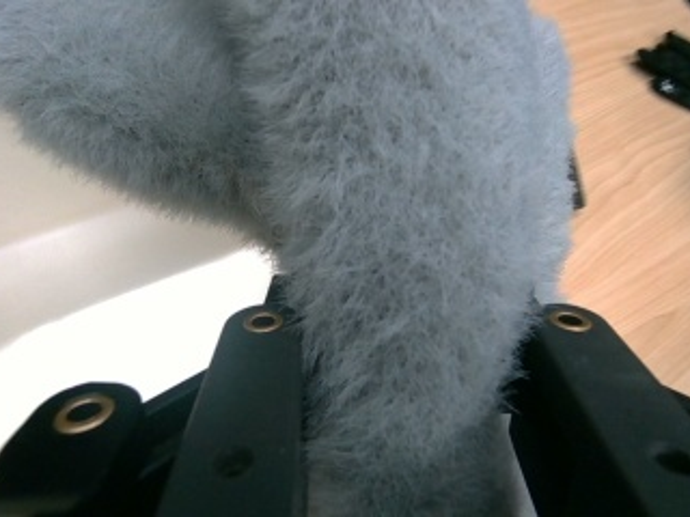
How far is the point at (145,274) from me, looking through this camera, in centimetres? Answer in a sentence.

The depth is 27.9cm.

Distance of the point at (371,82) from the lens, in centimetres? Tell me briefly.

Approximately 7.2cm.

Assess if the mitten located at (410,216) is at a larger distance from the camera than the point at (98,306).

no

